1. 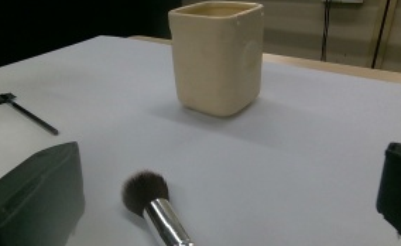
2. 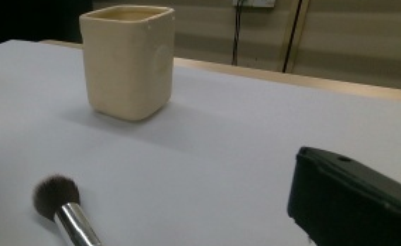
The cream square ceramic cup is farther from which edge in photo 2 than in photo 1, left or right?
right
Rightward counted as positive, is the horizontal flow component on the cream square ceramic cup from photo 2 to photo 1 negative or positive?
positive
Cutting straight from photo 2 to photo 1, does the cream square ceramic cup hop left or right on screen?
right
